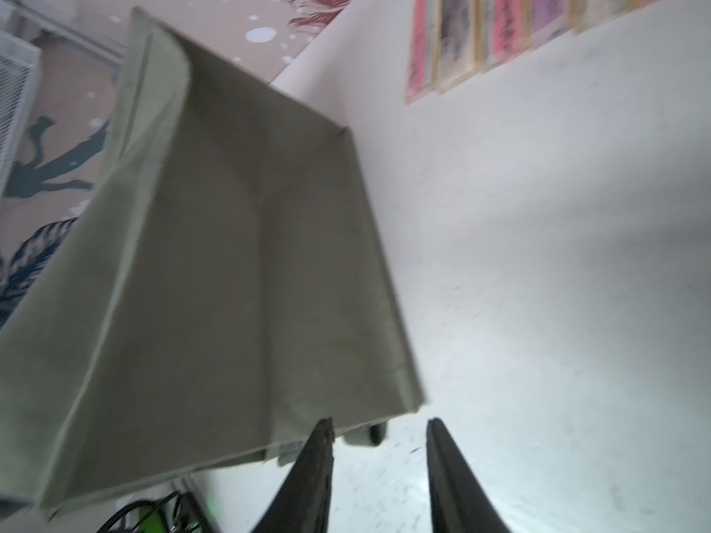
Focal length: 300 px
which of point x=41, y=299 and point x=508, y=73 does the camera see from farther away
Point x=508, y=73.
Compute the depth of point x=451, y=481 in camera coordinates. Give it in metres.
0.067 m.
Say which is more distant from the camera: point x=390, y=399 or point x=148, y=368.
Point x=390, y=399.
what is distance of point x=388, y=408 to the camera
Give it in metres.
0.225 m.
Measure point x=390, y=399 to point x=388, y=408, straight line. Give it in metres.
0.007 m.
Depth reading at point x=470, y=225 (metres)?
0.218 m.
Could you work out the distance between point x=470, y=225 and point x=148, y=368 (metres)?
0.217 m.
